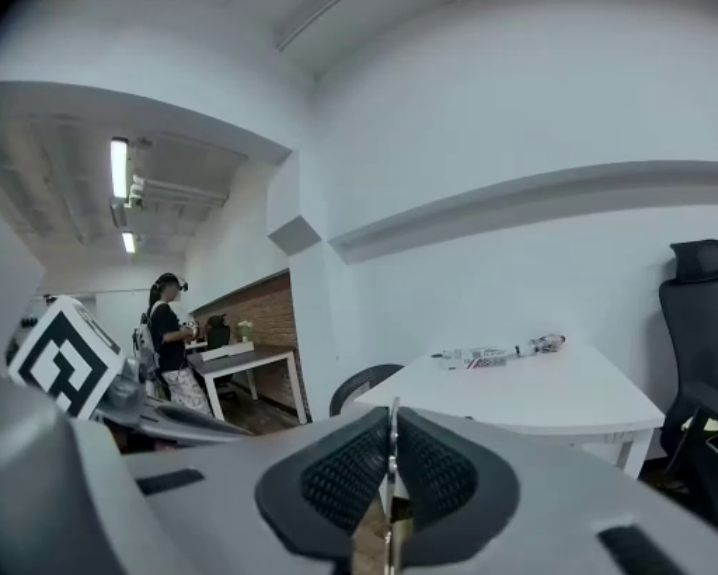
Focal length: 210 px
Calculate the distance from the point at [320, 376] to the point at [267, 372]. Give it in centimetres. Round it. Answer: 127
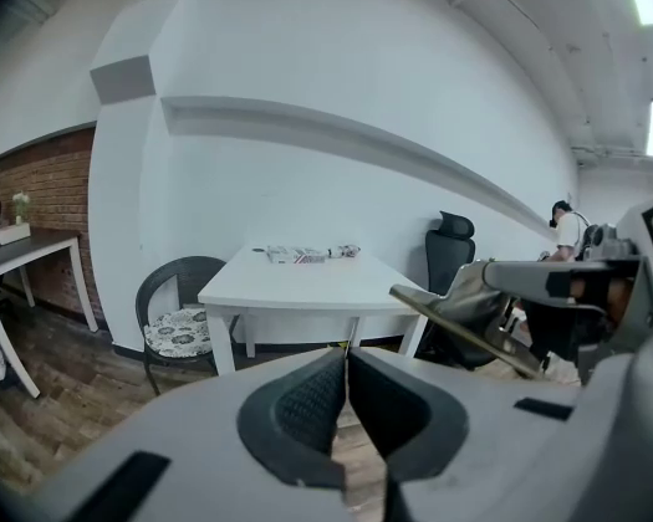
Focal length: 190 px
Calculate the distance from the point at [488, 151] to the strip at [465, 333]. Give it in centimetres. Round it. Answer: 166
